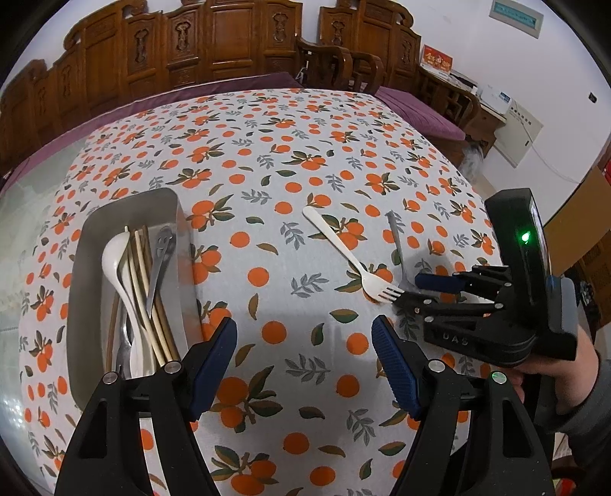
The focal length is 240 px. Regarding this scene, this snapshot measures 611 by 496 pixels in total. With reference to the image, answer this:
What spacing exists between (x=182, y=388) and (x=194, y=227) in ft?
0.70

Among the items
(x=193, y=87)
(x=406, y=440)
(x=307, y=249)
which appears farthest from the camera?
(x=193, y=87)

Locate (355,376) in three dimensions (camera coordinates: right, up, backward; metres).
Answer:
(0.044, -0.103, -0.185)

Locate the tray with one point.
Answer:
(88, 237)

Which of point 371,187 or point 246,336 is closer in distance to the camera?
point 246,336

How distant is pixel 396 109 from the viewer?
77.5 centimetres

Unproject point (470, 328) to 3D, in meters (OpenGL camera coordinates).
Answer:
(0.112, -0.047, -0.125)

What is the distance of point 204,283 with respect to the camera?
0.696 feet

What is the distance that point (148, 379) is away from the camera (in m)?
0.07

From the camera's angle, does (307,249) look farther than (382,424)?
Yes

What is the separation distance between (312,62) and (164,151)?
83.8 centimetres

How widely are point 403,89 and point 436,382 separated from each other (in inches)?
65.40

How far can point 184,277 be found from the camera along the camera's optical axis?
17.9cm

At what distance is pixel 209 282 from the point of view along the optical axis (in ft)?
0.70

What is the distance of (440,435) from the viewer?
43 millimetres

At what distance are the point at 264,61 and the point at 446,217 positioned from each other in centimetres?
114.9

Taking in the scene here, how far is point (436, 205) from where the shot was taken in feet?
1.08

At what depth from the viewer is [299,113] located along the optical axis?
1.413 ft
